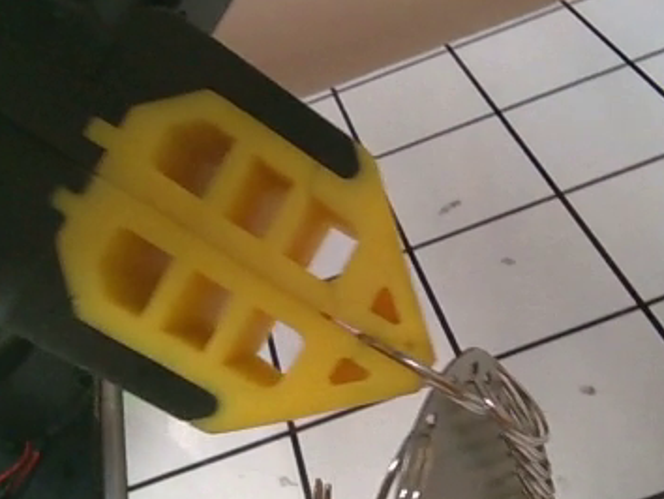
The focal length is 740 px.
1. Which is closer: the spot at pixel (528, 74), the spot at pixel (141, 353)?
The spot at pixel (141, 353).
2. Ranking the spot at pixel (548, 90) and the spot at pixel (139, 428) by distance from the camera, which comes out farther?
The spot at pixel (548, 90).
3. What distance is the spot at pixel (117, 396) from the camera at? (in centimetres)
44.7 cm.
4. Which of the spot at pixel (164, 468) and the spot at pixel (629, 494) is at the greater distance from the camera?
The spot at pixel (164, 468).
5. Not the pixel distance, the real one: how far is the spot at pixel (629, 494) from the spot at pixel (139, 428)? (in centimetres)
26.6 cm.
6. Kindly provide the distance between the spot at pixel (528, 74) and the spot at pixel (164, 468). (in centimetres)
38.4 cm.
